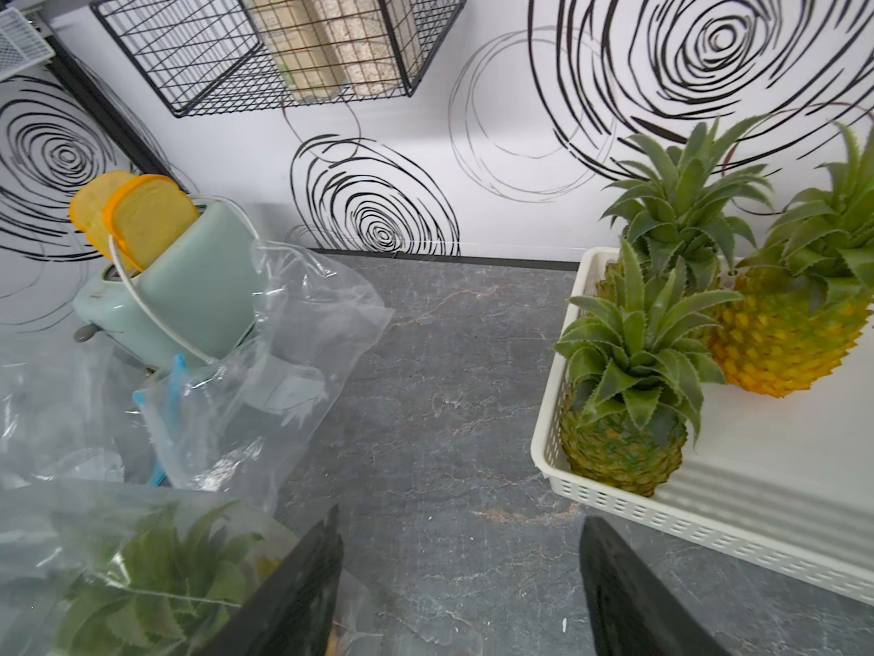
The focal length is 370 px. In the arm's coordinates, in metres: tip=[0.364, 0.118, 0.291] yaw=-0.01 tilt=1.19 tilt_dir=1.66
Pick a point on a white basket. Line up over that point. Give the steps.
White basket: pixel (837, 484)
Where the gripper would land: (546, 628)
Gap right in the picture ~ 0.254 m
Gap up in the picture ~ 0.089 m
Picture right, in the arm's axes = (cos(yaw), sin(yaw)) = (cos(-0.01), sin(-0.01)) = (1.000, -0.010)
Picture up, in the arm's axes = (-sin(yaw), cos(yaw)) = (0.010, 1.000)
Move = gap right * picture right + gap up * picture up = 0.254 * (1.000, -0.010) + 0.089 * (0.010, 1.000) = (0.255, 0.086) m
Goal = tip + move = (0.364, 0.118) + (0.255, 0.086) = (0.619, 0.204) m
Distance to move = sqrt(0.255**2 + 0.086**2) = 0.269 m
Already lined up (within 0.02 m)? 0.269 >= 0.02, so no
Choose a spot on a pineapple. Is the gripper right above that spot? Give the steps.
Pineapple: pixel (641, 367)
Where the gripper would land: (546, 628)
Gap right in the picture ~ 0.083 m
Gap up in the picture ~ 0.102 m
Picture right, in the arm's axes = (cos(yaw), sin(yaw)) = (cos(-0.01), sin(-0.01)) = (1.000, -0.010)
Picture up, in the arm's axes = (-sin(yaw), cos(yaw)) = (0.010, 1.000)
Move = gap right * picture right + gap up * picture up = 0.083 * (1.000, -0.010) + 0.102 * (0.010, 1.000) = (0.084, 0.101) m
Goal = tip + move = (0.364, 0.118) + (0.084, 0.101) = (0.448, 0.219) m
Distance to move = sqrt(0.084**2 + 0.101**2) = 0.131 m
Lined up (within 0.02 m)? 0.131 >= 0.02, so no
